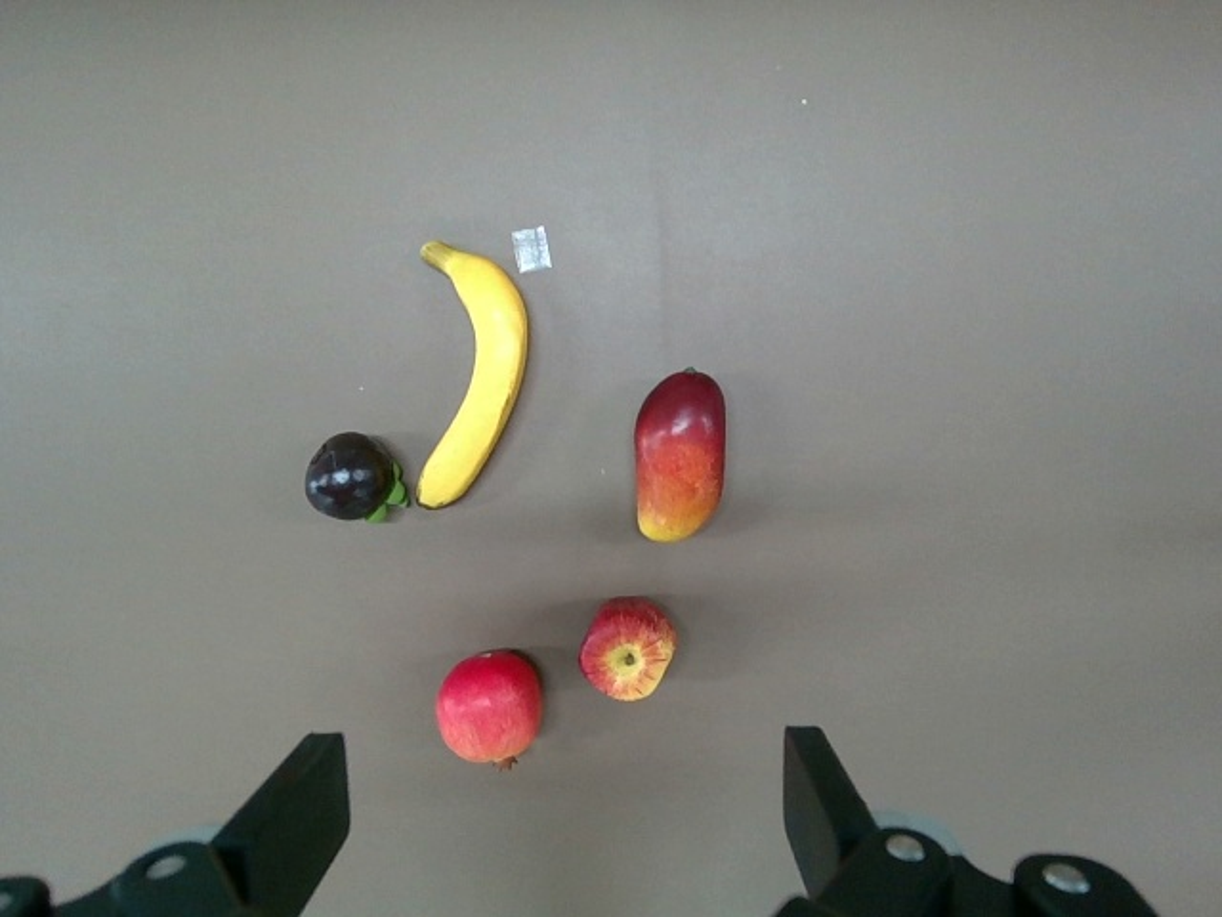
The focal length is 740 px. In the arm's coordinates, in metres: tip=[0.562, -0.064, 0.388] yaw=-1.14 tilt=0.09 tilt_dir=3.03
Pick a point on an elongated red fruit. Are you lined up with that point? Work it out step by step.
Elongated red fruit: at (680, 421)
Spot straight below the gripper: (628, 462)
Error right in the picture: about 0.037 m
Error up in the picture: about 0.036 m
Picture right, in the arm's axes = (cos(yaw), sin(yaw)) = (cos(-1.14), sin(-1.14)) = (0.418, -0.909)
Picture up, in the arm's axes = (-sin(yaw), cos(yaw)) = (0.909, 0.418)
Move = error right * picture right + error up * picture up = 0.037 * (0.418, -0.909) + 0.036 * (0.909, 0.418) = (0.048, -0.019) m
Goal = tip + move = (0.562, -0.064) + (0.048, -0.019) = (0.610, -0.083) m
Length of the move = sqrt(0.048^2 + (-0.019)^2) = 0.052 m
Lined up (within 0.02 m)? 0.052 >= 0.02, so no
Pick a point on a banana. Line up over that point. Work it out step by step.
Banana: at (489, 297)
Spot straight below the gripper: (628, 462)
Error right in the picture: about -0.093 m
Error up in the picture: about 0.121 m
Picture right, in the arm's axes = (cos(yaw), sin(yaw)) = (cos(-1.14), sin(-1.14)) = (0.418, -0.909)
Picture up, in the arm's axes = (-sin(yaw), cos(yaw)) = (0.909, 0.418)
Move = error right * picture right + error up * picture up = -0.093 * (0.418, -0.909) + 0.121 * (0.909, 0.418) = (0.071, 0.135) m
Goal = tip + move = (0.562, -0.064) + (0.071, 0.135) = (0.633, 0.071) m
Length of the move = sqrt(0.071^2 + 0.135^2) = 0.153 m
Lined up before the move (within 0.02 m)? 0.153 >= 0.02, so no
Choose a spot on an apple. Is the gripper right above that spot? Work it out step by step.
Apple: at (625, 654)
Spot straight below the gripper: (628, 462)
Error right in the picture: about -0.002 m
Error up in the picture: about -0.127 m
Picture right, in the arm's axes = (cos(yaw), sin(yaw)) = (cos(-1.14), sin(-1.14)) = (0.418, -0.909)
Picture up, in the arm's axes = (-sin(yaw), cos(yaw)) = (0.909, 0.418)
Move = error right * picture right + error up * picture up = -0.002 * (0.418, -0.909) + (-0.127) * (0.909, 0.418) = (-0.116, -0.051) m
Goal = tip + move = (0.562, -0.064) + (-0.116, -0.051) = (0.446, -0.115) m
Length of the move = sqrt((-0.116)^2 + (-0.051)^2) = 0.127 m
Lined up (within 0.02 m)? 0.127 >= 0.02, so no
